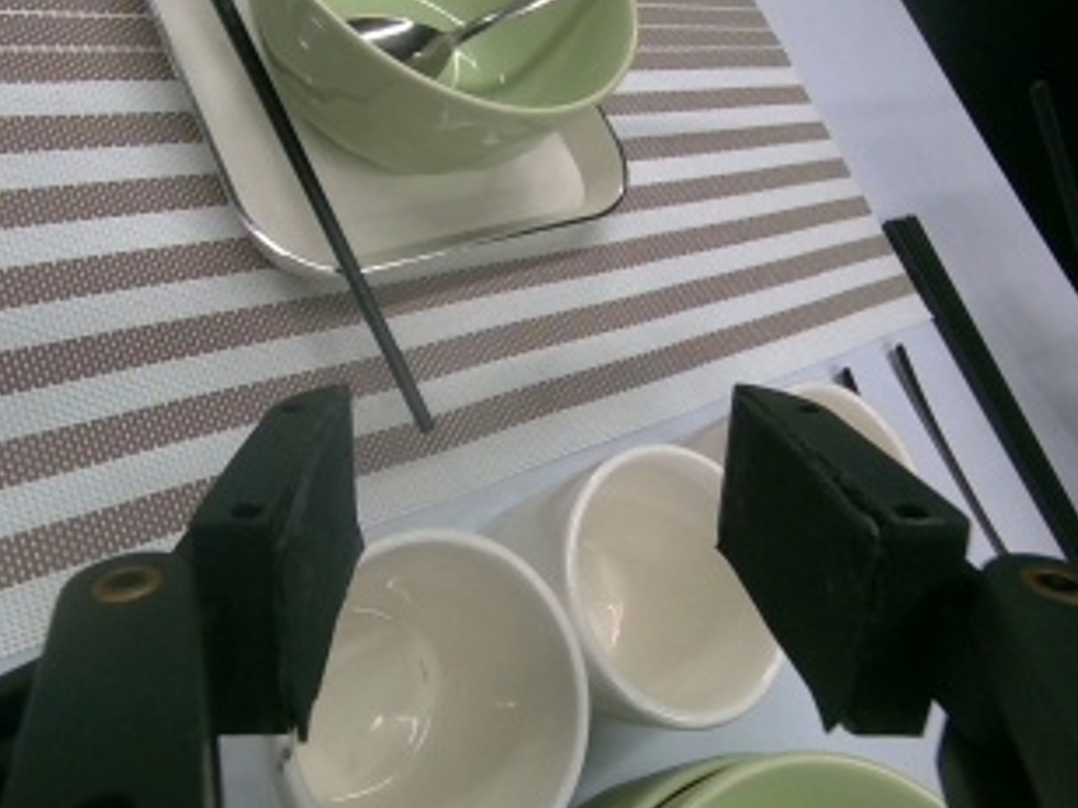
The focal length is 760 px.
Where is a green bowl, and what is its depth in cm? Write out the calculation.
Position in the image: (432, 124)
Opposite edges: (274, 75), (621, 75)
Size in pixels = 621 − 274 = 347 px
Actual size ≈ 10.2 cm
Distance = focal length × actual size ÷ size in pixels = 760 × 10.2 ÷ 347 = 22.3 cm
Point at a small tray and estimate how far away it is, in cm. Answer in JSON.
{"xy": [418, 218], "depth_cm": 25.3}
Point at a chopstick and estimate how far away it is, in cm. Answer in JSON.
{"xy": [365, 295], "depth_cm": 21.1}
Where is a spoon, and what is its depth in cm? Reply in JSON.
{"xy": [411, 40], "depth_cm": 24.0}
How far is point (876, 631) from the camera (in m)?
0.073
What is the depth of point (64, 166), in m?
0.210
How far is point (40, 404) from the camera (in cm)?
18.7
